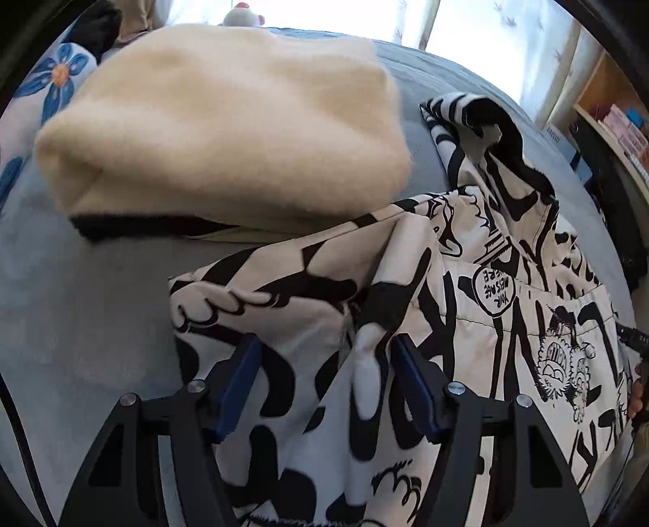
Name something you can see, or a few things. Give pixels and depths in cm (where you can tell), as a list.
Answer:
- grey bedspread (81, 324)
- shelf (609, 113)
- flower-print pillow (56, 77)
- folded cream fleece garment (227, 121): 10.5 cm

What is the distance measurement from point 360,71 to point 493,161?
0.530 feet

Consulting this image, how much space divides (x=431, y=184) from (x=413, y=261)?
144mm

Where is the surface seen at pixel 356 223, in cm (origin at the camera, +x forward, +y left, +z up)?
(11.5, -1.6, 2.4)

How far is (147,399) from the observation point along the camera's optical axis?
10.5cm

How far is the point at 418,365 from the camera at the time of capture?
0.271 feet

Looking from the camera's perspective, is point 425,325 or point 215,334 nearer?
point 215,334

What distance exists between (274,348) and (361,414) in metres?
0.047

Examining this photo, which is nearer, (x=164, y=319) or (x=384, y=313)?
(x=384, y=313)

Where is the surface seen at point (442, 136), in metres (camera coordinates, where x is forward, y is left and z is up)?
(0.236, -0.140, 0.163)

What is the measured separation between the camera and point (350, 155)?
0.380ft

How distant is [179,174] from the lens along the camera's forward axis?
10.4cm

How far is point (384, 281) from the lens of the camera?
104 millimetres

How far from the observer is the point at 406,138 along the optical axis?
243 millimetres

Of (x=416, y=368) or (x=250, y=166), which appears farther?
(x=250, y=166)

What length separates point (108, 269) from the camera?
0.133m

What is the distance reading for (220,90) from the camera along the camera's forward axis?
109 millimetres

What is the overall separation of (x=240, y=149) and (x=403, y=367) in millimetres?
121
